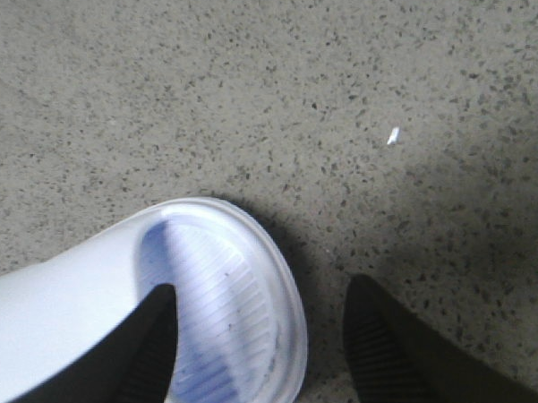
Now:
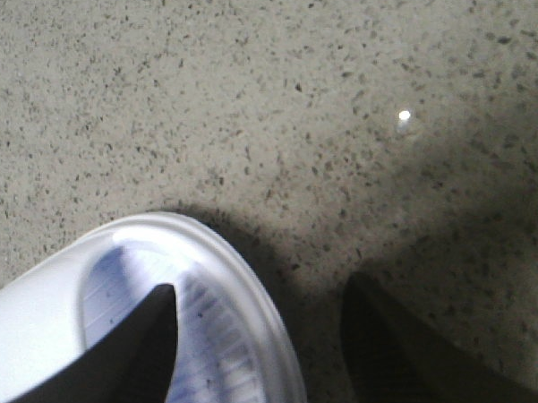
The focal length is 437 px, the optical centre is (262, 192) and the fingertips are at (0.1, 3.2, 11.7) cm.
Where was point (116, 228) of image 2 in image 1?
[163, 207]
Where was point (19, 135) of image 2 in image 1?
[79, 136]
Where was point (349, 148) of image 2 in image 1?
[351, 153]
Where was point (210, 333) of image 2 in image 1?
[234, 288]
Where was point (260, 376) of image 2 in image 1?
[272, 317]
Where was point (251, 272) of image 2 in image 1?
[271, 241]
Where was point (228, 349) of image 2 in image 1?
[248, 298]
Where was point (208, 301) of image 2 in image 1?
[234, 263]
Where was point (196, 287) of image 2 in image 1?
[225, 252]
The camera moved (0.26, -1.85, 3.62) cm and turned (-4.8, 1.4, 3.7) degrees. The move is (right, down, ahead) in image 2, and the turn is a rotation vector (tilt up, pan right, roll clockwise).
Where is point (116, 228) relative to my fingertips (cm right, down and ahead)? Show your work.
Same point in image 1: (163, 207)
Lens distortion: small
With the camera's turn undone = (163, 207) rotated by (4.8, -1.4, -3.7) degrees = (152, 177)
Disparity in y = 177 − 228 = -51 px
Pixels from centre = 177 − 192 = -15 px
Depth = (focal length × move down − pixels from centre × move ahead) / disparity = (437 × (-1.85) − (-15) × 3.62) / (-51) = (-808.45 − (-54.3)) / (-51) = -754.15 / (-51) = 14.8 cm
Right of the camera = (x − centre x) × depth / focal length = (116 − 262) × 14.8 / 437 = -4.9 cm
Down from the camera = (y − centre y) × depth / focal length = (228 − 192) × 14.8 / 437 = 1.2 cm
Offset = (right, down, depth) − fingertips = (-4.9, 1.2, 14.8) − (0.1, 3.2, 11.7) = (-5.0, -2.0, 3.1) cm
Between the fingers? no
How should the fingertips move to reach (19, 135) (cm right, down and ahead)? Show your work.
Same point in image 1: (79, 136)
Lens distortion: small
With the camera's turn undone = (79, 136) rotated by (4.8, -1.4, -3.7) degrees = (59, 110)
Disparity in x = 59 − 19 = 40 px
Pixels from centre = 59 − 262 = -203 px
Depth = (focal length × move right − pixels from centre × move ahead) / disparity = (437 × 0.26 − (-203) × 3.62) / 40 = (113.62 − (-734.86)) / 40 = 848.48 / 40 = 21.2 cm
Right of the camera = (x − centre x) × depth / focal length = (19 − 262) × 21.2 / 437 = -11.8 cm
Down from the camera = (y − centre y) × depth / focal length = (135 − 192) × 21.2 / 437 = -2.8 cm
Offset = (right, down, depth) − fingertips = (-11.8, -2.8, 21.2) − (0.1, 3.2, 11.7) = (-11.9, -6.0, 9.5) cm
Between the fingers? no
